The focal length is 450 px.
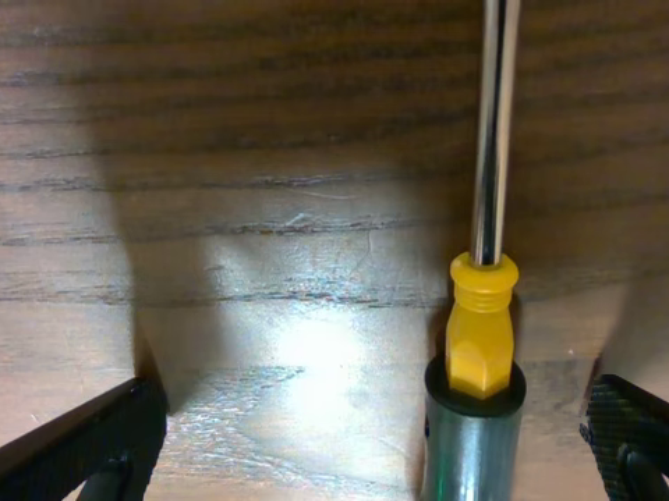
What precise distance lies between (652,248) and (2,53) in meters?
0.11

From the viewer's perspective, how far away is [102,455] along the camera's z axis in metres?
0.08

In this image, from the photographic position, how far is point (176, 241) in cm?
8.1

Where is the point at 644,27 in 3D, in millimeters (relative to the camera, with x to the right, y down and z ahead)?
(44, -32, 60)

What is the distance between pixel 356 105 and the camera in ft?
0.22

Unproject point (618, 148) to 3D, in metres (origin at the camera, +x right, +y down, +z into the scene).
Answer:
(0.045, -0.016, 0.068)

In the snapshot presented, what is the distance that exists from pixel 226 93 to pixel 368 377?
0.06 m

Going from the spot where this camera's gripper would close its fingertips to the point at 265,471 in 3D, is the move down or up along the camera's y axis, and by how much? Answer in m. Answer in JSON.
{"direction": "down", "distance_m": 0.020}

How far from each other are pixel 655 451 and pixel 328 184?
70 mm

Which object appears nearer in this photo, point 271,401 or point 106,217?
point 106,217

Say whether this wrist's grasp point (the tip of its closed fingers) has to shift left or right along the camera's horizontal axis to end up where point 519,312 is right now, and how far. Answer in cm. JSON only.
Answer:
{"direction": "right", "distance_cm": 2.9}

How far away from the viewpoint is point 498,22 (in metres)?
0.06

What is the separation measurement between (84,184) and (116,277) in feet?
0.06

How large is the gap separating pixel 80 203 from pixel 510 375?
0.08 m

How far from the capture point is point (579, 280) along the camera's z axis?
0.08 meters

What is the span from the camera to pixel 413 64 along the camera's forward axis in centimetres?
6.5

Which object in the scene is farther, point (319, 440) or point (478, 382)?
point (319, 440)

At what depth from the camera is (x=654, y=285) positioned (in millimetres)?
80

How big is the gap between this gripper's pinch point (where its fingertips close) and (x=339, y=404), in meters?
0.007

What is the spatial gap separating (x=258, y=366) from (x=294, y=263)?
1.05 inches

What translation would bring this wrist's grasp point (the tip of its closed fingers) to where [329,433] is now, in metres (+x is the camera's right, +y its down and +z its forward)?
(-0.008, 0.008, 0.009)

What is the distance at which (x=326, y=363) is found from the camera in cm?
9.4

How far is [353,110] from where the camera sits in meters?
0.07

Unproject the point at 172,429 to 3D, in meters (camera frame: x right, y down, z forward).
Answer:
(-0.037, 0.041, 0.106)

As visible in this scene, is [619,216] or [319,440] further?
[319,440]
